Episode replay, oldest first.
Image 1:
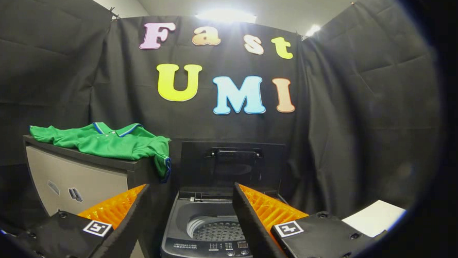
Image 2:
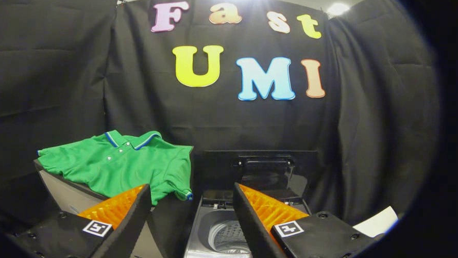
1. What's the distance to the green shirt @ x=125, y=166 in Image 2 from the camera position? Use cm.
28.2
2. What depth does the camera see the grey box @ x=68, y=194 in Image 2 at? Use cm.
18.8
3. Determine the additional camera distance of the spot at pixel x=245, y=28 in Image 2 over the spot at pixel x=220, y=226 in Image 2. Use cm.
44.9
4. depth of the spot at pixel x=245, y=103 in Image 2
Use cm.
99.9
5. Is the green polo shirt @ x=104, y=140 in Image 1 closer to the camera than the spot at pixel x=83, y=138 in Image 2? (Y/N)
Y
